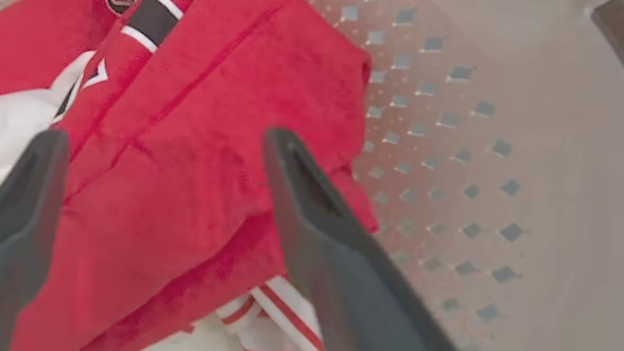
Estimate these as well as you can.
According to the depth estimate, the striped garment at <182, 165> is 142 mm from the camera.
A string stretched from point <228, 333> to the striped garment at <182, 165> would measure 106 mm.
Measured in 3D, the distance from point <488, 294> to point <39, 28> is 180 mm.
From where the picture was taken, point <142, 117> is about 142 mm away.
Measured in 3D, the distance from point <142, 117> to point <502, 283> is 111 mm.
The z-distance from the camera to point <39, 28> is 182 mm.
